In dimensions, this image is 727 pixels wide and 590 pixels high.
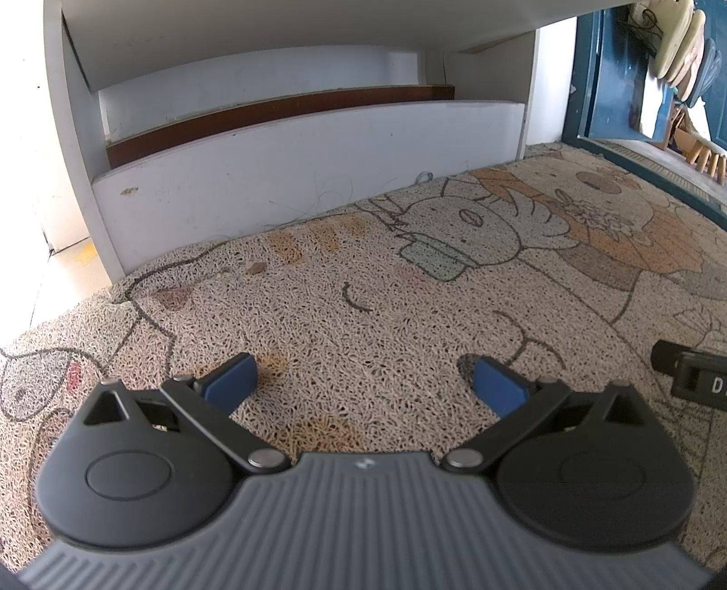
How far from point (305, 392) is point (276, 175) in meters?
0.152

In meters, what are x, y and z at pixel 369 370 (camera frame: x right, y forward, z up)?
(0.002, 0.150, -0.038)

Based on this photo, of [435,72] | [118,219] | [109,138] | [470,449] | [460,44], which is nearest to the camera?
[470,449]

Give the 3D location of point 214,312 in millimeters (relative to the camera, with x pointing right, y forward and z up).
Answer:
(-85, 176, -15)

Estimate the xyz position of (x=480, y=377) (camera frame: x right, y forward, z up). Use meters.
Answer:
(0.047, 0.128, -0.037)

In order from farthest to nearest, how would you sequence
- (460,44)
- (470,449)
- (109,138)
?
(460,44) > (109,138) > (470,449)

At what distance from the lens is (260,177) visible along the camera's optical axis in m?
0.214

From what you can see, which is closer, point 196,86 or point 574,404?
point 574,404

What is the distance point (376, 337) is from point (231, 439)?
0.350 feet

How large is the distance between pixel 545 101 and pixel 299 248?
1.585 feet

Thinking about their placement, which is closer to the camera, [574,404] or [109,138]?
[574,404]

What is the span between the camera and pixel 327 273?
8.04 inches

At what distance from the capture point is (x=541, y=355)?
0.507 feet

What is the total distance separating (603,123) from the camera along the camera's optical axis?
55.3 centimetres

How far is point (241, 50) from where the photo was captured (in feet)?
0.755

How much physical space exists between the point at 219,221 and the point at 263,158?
53mm

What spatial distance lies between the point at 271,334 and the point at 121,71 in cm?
22.9

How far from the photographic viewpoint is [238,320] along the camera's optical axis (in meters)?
0.173

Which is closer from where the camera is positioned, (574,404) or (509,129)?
(574,404)

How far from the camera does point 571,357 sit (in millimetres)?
152

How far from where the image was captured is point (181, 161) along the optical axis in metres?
0.174

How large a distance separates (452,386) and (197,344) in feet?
0.420

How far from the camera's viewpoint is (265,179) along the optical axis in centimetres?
21.7
